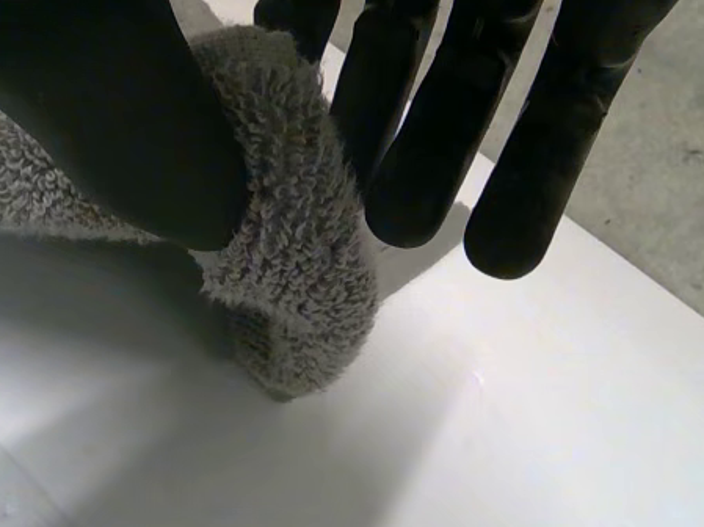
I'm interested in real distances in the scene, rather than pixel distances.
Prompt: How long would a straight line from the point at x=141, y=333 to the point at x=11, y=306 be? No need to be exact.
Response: about 4 centimetres

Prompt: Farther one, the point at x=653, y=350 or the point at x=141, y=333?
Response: the point at x=653, y=350

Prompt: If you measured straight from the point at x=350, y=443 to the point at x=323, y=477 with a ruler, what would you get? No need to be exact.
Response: about 2 centimetres

